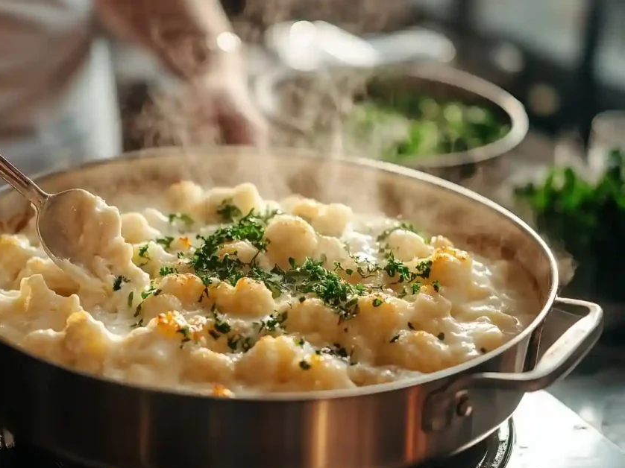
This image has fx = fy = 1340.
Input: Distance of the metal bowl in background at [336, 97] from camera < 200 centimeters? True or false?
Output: True
